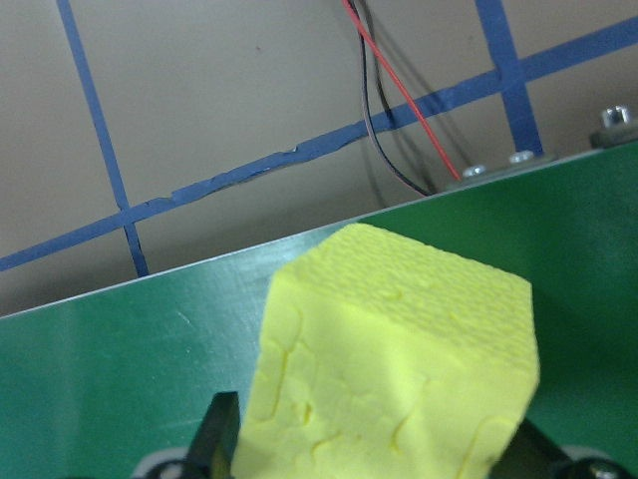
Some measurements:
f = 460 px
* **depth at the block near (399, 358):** 10.1 cm
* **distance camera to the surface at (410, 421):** 10.3 cm
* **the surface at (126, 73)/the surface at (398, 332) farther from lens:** the surface at (126, 73)
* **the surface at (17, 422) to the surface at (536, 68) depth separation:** 7.3 cm
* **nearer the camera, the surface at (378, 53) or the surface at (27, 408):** the surface at (378, 53)
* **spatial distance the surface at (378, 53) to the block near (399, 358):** 16.3 cm
